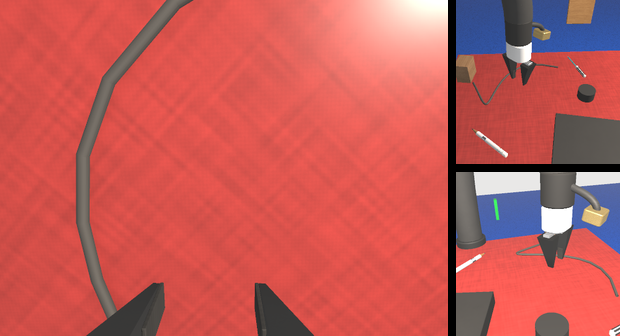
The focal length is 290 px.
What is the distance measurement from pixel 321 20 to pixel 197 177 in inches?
3.44

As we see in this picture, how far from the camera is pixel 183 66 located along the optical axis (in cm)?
12.7

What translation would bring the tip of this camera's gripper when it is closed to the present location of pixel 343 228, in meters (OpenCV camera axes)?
(0.066, -0.031, 0.006)

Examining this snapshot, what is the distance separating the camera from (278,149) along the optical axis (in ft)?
0.439

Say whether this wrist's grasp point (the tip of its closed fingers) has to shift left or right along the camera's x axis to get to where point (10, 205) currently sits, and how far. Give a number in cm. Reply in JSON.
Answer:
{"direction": "left", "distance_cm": 9.9}

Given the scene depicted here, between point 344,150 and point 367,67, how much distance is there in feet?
0.121

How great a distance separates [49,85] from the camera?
0.425ft

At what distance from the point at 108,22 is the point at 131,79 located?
0.081ft

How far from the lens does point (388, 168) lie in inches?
5.29

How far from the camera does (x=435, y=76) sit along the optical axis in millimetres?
126

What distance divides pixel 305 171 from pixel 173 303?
97 mm

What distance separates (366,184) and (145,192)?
10.6cm

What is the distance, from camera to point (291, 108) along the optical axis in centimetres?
13.0

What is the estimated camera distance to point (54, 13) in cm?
12.3

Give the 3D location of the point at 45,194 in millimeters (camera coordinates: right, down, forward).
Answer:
(-87, 13, 141)

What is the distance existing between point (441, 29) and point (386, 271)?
0.114 metres

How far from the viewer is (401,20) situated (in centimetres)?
12.1

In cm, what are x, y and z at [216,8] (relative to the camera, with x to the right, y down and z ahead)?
(-0.3, -6.7, 12.2)

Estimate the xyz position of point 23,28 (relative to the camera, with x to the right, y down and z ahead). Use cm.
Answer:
(-8.7, -6.0, 12.5)

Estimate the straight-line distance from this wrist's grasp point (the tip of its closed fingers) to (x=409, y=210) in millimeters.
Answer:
104

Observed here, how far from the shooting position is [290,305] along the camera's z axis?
15.1 cm
